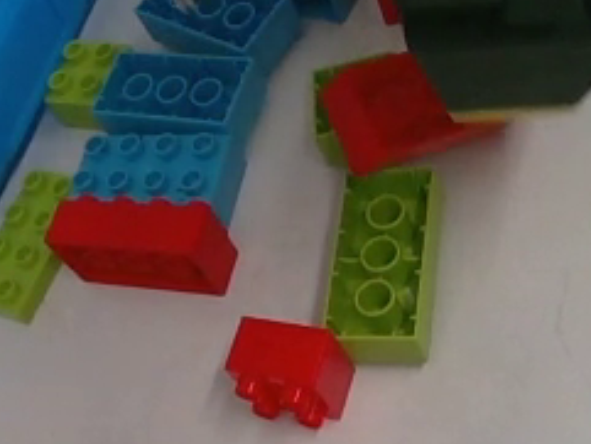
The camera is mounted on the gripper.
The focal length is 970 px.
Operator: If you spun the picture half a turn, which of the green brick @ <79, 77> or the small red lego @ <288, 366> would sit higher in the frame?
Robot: The small red lego
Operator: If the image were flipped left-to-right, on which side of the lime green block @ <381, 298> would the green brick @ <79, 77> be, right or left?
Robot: Right
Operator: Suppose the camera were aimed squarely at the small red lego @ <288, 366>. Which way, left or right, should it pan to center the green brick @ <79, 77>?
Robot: Left
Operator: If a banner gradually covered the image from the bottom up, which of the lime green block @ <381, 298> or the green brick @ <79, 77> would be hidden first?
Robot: The lime green block
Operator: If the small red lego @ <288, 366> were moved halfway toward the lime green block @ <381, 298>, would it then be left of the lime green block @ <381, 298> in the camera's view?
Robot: Yes
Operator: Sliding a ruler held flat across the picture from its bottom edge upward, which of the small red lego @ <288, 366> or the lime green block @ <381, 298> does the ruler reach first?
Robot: The small red lego
